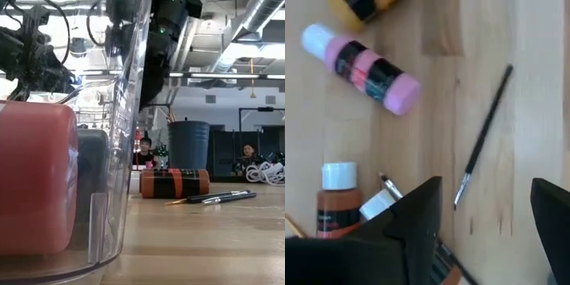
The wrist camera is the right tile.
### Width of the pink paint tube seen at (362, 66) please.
3.1 cm

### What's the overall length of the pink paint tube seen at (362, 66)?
10.5 cm

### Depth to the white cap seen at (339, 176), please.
20.7 cm

